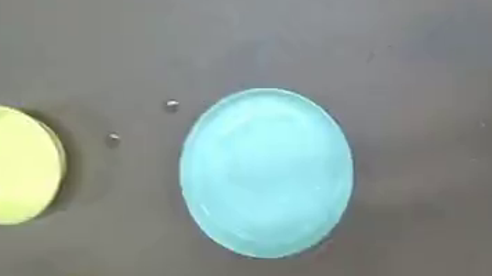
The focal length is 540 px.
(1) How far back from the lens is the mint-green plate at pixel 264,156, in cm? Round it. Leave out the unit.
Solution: 59
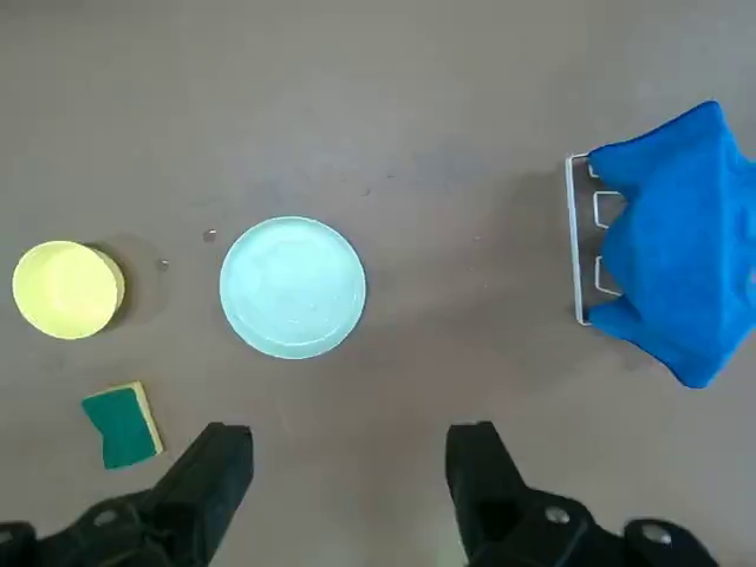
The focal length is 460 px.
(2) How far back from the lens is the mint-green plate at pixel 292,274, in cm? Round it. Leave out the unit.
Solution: 59
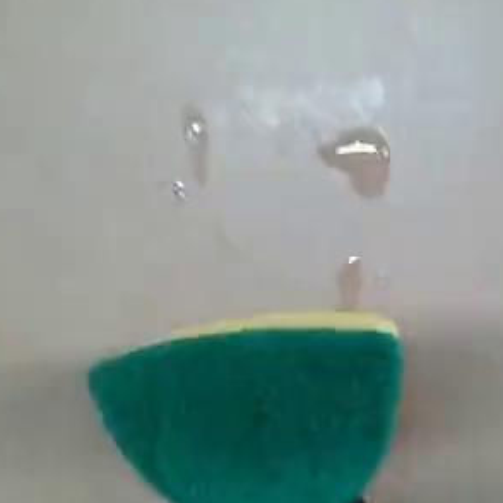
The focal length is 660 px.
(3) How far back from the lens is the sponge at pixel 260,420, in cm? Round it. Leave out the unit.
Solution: 13
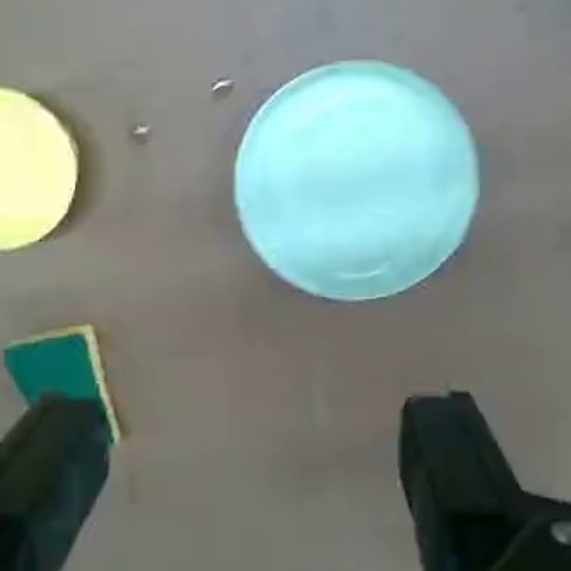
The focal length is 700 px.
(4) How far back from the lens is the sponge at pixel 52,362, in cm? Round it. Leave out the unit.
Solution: 56
